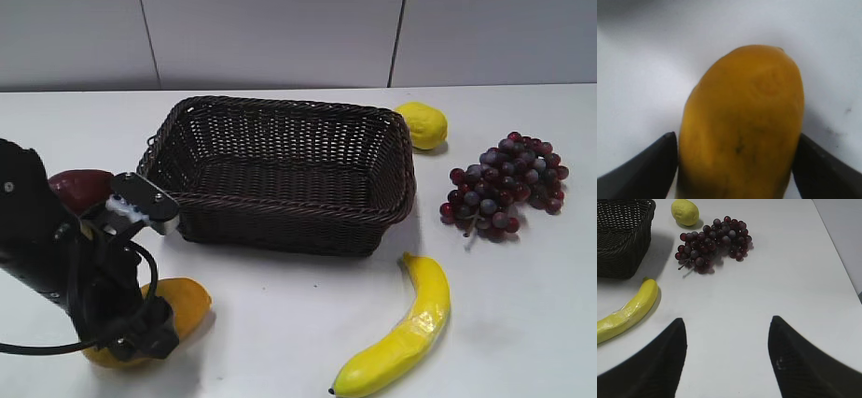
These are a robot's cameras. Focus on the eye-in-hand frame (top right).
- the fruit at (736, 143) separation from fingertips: 4.1cm
